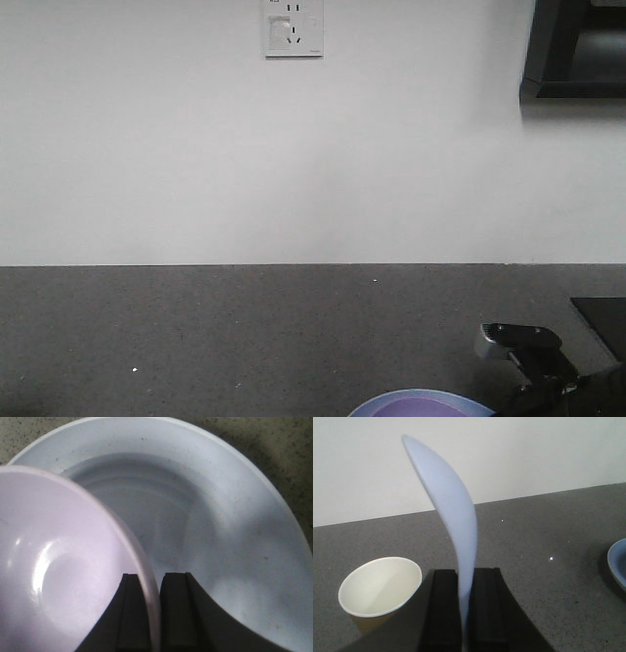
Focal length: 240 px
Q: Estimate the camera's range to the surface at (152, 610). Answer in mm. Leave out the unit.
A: 87
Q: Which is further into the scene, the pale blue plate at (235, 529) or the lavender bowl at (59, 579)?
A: lavender bowl
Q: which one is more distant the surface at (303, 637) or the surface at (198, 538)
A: surface at (198, 538)
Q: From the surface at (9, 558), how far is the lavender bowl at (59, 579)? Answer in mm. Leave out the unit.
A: 33
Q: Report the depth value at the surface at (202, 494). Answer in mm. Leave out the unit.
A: 144
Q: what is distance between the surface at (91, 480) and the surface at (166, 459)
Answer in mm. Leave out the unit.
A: 55
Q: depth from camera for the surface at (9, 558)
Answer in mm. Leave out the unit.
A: 154
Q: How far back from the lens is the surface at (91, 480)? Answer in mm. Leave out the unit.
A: 167
